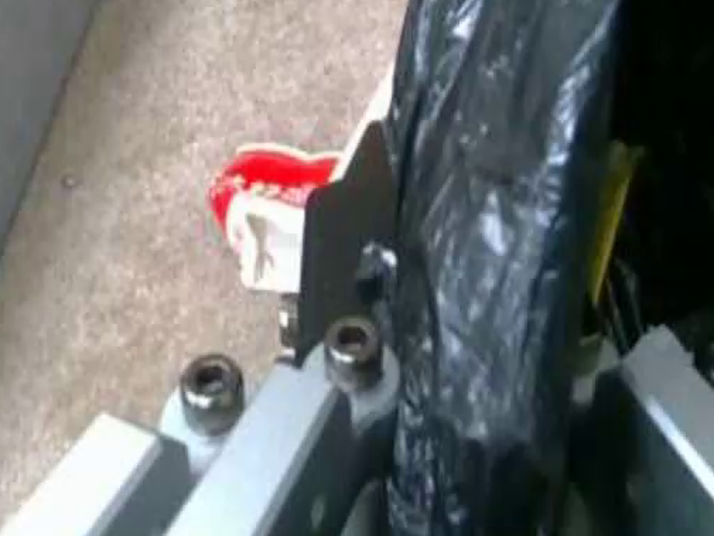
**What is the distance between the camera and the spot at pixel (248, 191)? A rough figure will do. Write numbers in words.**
Forty-three centimetres.

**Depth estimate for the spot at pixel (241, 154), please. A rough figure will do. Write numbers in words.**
Forty-five centimetres.

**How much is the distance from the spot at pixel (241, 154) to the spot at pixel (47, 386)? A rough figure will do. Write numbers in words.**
Sixteen centimetres.

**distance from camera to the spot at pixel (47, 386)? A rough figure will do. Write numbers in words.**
Forty-two centimetres.

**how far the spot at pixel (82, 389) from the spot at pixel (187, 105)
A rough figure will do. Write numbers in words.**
Seventeen centimetres.

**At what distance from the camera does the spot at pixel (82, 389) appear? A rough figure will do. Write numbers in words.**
Forty-two centimetres.

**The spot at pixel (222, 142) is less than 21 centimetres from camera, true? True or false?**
False.

